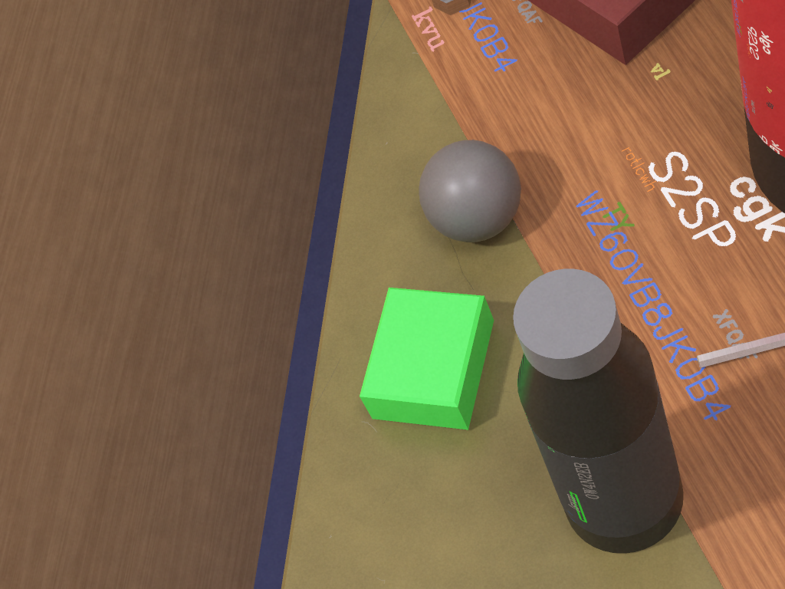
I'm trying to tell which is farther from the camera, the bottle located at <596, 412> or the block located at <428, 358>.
The block
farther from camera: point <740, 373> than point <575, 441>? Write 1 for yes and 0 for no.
1
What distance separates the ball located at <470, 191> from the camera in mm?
Roughly 644 mm
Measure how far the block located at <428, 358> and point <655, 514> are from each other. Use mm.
Roughly 106 mm
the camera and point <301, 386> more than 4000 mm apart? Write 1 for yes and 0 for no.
0
